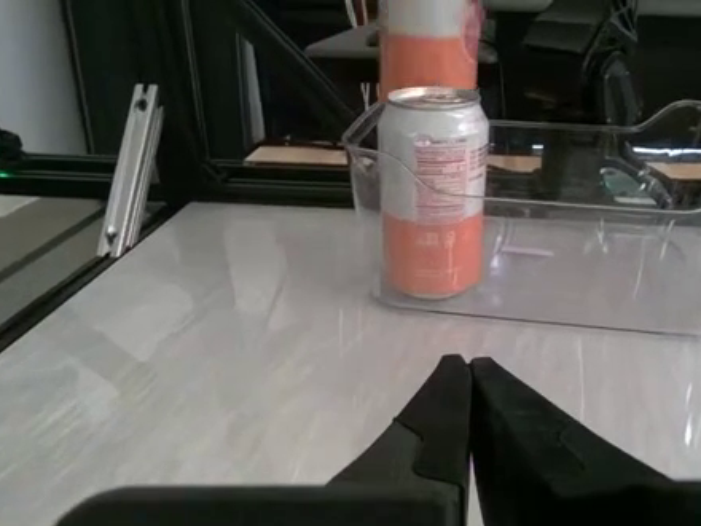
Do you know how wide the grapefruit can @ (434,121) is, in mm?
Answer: I'd estimate 58 millimetres.
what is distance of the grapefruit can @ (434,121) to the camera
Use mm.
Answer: Looks like 270 millimetres.
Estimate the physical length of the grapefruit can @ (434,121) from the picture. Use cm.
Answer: around 12.1 centimetres
